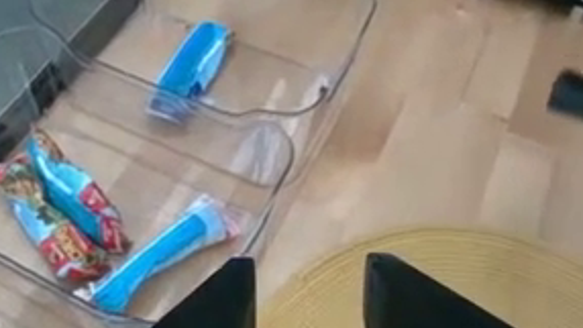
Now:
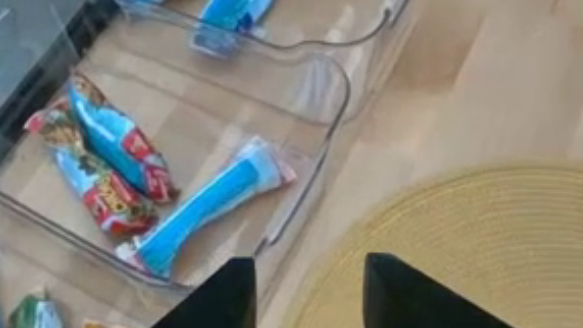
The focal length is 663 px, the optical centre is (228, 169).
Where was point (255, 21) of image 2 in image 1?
[204, 90]
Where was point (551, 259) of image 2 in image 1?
hidden
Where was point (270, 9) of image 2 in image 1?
[214, 80]
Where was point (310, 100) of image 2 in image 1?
[254, 164]
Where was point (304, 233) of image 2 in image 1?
hidden
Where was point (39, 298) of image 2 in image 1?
out of view
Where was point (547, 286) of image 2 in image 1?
out of view
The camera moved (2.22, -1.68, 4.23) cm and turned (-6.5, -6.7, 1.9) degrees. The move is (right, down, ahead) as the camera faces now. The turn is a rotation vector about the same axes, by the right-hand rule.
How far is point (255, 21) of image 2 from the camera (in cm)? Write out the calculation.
Same point in image 1: (204, 90)
Lens distortion: small
With the camera's turn undone = (204, 90) rotated by (6.5, 6.7, -1.9) degrees = (278, 12)
Parallax in x = 278 − 255 = 23 px
Pixels from centre = 278 − 228 = 50 px
Depth = (focal length × move right − pixels from centre × move ahead) ÷ parallax = (663 × 2.22 − 50 × 4.23) ÷ 23 = (1471.86 − 211.5) ÷ 23 = 1260.36 ÷ 23 = 54.8 cm
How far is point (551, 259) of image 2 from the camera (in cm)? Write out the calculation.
Same point in image 1: hidden, so can't triangulate
Estimated depth ≈ 43.5 cm
